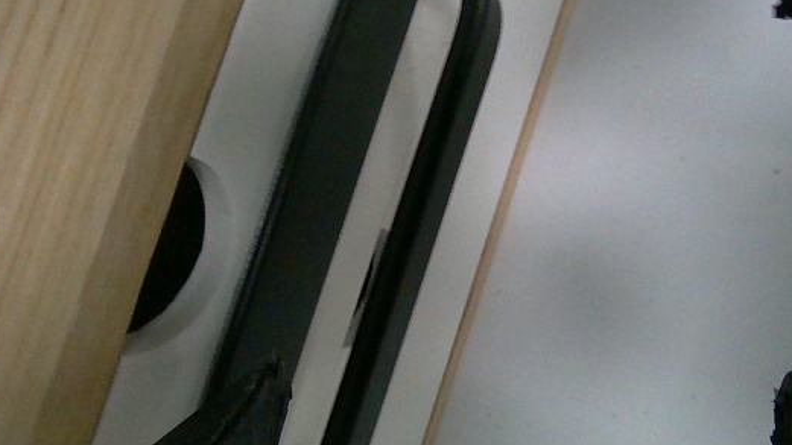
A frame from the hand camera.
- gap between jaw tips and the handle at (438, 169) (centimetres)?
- 5.4 cm.
